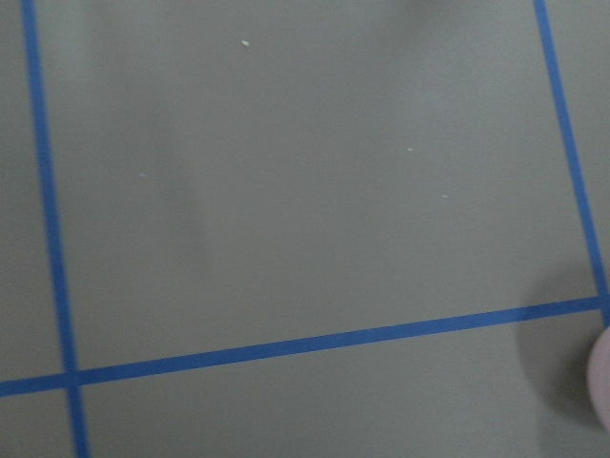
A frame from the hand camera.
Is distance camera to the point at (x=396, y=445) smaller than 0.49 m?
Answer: Yes
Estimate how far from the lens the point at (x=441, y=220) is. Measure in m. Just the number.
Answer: 0.355
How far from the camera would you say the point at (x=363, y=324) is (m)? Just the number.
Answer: 0.342
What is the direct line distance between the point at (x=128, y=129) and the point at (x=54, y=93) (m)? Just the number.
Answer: 0.065
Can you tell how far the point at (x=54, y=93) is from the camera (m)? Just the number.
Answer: 0.349
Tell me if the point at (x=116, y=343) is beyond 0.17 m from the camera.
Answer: Yes
